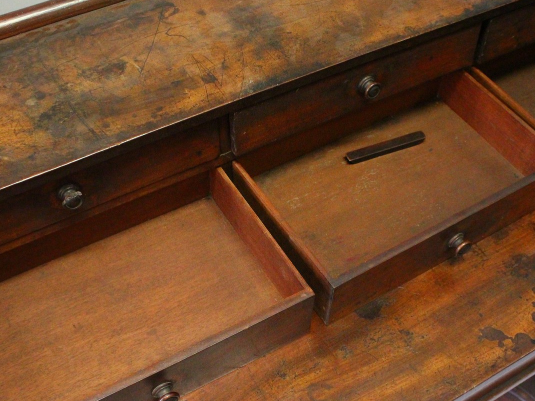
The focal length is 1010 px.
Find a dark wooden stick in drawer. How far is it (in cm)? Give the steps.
Position in the image: (385, 148)
Opposite edges: (346, 159), (426, 136)
Apparent size = √((426 - 346)² + (159 - 136)²) = 83 px
Actual size ≈ 10.1 cm
Depth = focal length × actual size / apparent size = 1010 × 10.1 / 83 = 122.9 cm
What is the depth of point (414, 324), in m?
1.100
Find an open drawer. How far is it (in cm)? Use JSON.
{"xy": [403, 193], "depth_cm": 119.0}
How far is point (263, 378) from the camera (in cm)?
106.4
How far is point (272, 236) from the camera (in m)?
1.085
